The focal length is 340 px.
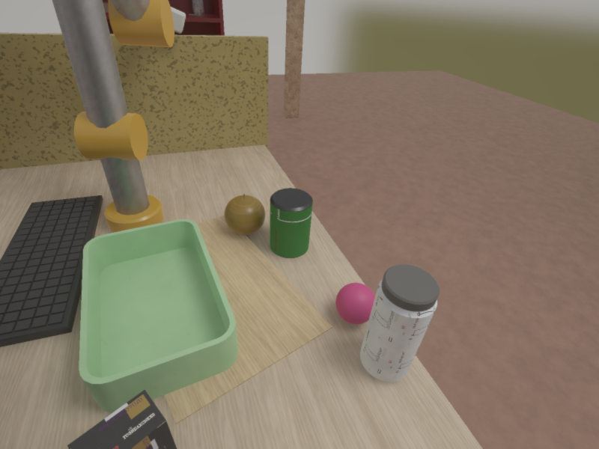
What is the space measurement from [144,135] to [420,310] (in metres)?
0.54

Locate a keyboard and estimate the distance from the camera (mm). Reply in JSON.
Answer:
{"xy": [46, 269], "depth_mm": 536}

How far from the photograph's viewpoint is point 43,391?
0.40 m

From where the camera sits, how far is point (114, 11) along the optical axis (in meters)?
0.56

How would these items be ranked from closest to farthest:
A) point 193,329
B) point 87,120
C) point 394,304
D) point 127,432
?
point 127,432 < point 394,304 < point 193,329 < point 87,120

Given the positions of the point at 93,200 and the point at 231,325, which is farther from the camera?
the point at 93,200

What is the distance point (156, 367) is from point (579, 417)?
1.35 m

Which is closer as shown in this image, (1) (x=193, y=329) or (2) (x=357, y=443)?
(2) (x=357, y=443)

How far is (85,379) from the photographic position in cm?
34.9

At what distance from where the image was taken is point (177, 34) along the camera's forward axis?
6.172ft

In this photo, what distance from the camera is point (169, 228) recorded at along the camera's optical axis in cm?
58.0

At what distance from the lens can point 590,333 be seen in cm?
134.7

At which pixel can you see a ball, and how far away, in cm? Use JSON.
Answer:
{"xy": [355, 303], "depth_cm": 46.9}

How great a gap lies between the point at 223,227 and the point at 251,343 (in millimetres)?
277

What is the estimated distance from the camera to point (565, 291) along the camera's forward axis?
153.3cm

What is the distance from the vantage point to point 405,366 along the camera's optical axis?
411mm

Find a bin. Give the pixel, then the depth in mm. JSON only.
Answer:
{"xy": [152, 313], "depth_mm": 492}

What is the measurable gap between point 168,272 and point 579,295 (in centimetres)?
178.4

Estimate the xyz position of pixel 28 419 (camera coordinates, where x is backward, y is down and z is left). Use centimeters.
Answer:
(-37.4, 21.7, 30.2)

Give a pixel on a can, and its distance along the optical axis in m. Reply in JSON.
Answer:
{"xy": [290, 222], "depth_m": 0.563}

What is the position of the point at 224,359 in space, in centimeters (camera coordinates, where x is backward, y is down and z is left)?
(-41.6, 16.7, 9.3)
